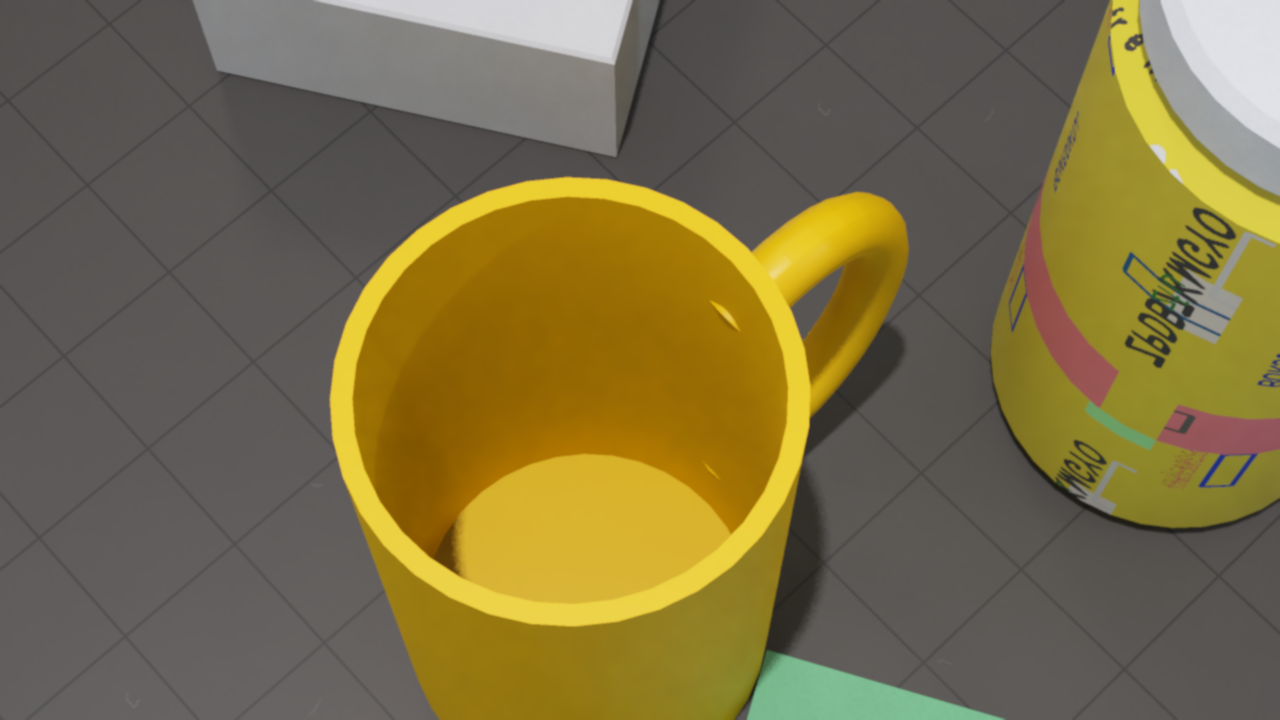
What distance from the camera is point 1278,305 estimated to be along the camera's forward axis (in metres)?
0.326

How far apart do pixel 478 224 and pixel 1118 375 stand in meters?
0.112

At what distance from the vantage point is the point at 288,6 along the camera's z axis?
1.405 ft

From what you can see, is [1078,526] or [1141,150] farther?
[1078,526]

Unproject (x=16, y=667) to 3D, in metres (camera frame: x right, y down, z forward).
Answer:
(-0.113, 0.056, 0.416)

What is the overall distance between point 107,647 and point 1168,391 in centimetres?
19.4

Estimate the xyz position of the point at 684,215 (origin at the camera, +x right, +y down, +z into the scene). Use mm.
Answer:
(6, -20, 324)

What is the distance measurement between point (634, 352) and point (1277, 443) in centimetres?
10.7

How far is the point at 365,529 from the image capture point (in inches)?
12.52

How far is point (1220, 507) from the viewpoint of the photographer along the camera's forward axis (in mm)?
409

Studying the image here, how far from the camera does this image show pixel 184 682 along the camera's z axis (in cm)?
41.5

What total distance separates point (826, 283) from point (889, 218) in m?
0.092

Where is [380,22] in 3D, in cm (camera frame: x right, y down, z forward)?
(-4.8, -6.2, 42.5)

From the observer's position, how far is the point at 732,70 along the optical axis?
1.513 feet

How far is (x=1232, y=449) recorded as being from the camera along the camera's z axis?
380 mm

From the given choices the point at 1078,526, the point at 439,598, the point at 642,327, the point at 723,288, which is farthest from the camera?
the point at 1078,526

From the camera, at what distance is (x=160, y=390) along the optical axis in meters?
0.436

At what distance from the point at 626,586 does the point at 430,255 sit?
0.111 m

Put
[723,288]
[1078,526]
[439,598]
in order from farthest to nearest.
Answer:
[1078,526]
[723,288]
[439,598]

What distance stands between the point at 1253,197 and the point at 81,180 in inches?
9.44

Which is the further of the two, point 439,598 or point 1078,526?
point 1078,526

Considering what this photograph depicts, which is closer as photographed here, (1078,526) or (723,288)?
(723,288)

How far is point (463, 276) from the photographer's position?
33.9cm
